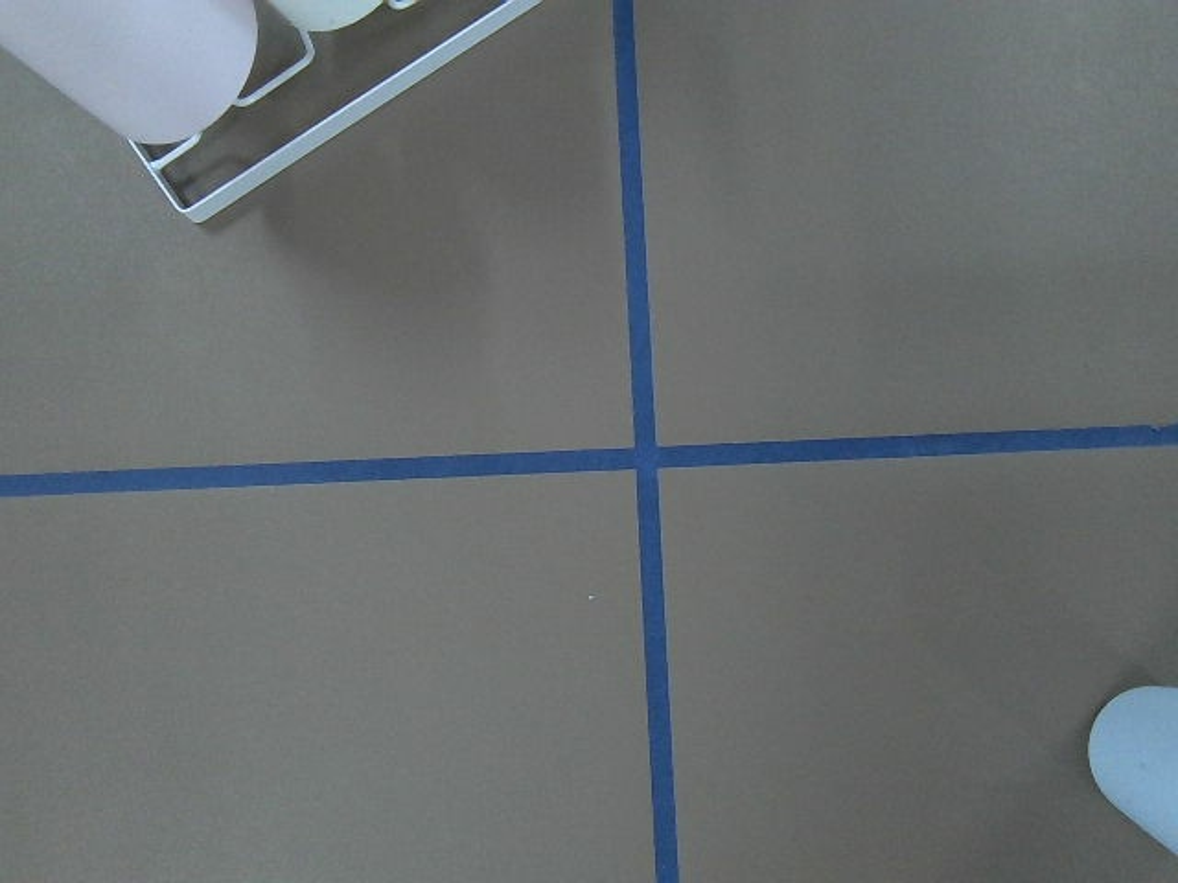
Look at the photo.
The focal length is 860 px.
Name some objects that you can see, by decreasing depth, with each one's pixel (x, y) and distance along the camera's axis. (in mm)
- white metal rack: [196, 192], 405 mm
- white cup: [151, 70], 294 mm

